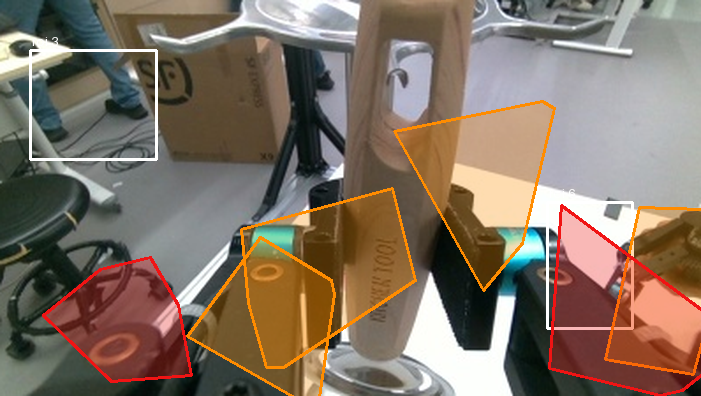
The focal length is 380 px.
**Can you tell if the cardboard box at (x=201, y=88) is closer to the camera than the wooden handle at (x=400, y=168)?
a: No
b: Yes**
a

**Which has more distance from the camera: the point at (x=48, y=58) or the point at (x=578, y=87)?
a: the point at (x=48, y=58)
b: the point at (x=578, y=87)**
b

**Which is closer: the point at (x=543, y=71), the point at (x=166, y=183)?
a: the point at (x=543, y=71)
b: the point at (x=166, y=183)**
b

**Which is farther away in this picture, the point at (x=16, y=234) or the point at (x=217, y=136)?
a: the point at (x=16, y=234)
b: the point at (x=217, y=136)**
b

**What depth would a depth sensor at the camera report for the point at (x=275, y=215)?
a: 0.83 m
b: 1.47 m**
b

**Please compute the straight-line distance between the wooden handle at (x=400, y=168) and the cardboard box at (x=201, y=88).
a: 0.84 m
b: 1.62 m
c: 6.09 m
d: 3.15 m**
b

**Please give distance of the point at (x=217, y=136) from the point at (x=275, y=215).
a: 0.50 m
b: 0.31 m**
a

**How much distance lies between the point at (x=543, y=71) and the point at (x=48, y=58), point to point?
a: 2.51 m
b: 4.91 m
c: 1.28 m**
a

